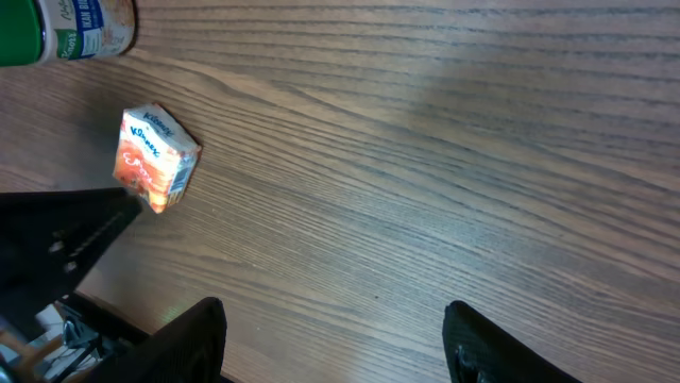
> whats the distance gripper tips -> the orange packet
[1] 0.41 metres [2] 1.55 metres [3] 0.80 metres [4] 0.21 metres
4
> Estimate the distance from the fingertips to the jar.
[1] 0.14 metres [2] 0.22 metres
2
